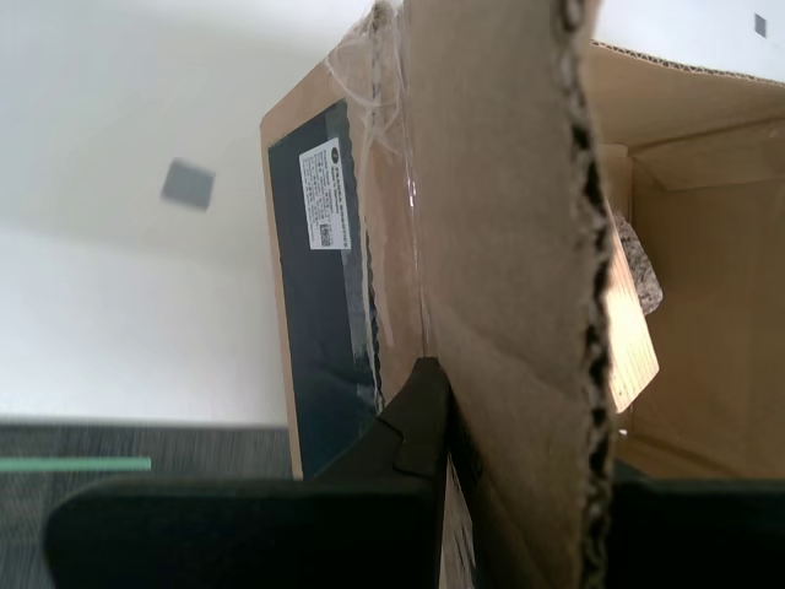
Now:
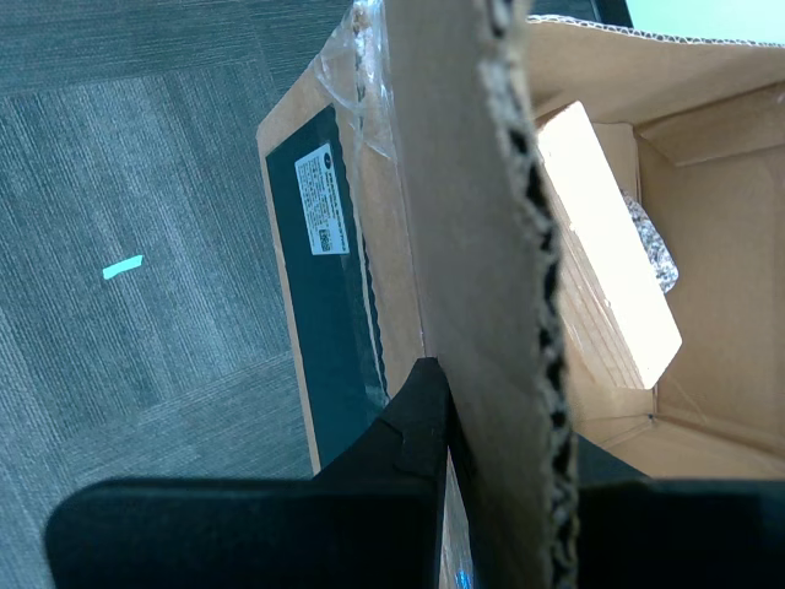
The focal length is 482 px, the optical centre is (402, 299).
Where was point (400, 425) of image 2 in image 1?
on the gripper
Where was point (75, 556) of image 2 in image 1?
on the gripper
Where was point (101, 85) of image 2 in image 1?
out of view
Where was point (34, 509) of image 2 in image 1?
out of view
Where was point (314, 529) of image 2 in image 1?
on the gripper
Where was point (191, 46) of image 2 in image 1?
out of view
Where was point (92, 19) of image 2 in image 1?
out of view
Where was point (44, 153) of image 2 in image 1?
out of view
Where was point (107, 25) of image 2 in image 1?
out of view
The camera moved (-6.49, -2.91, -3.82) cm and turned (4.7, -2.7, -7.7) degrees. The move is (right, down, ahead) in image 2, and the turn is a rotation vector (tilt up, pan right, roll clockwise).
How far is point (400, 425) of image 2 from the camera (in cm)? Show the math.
In image 1: it moves with the camera, so can't triangulate
Estimated depth: about 7.1 cm
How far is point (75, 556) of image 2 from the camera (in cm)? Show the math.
In image 1: it moves with the camera, so can't triangulate
Estimated depth: about 3.5 cm
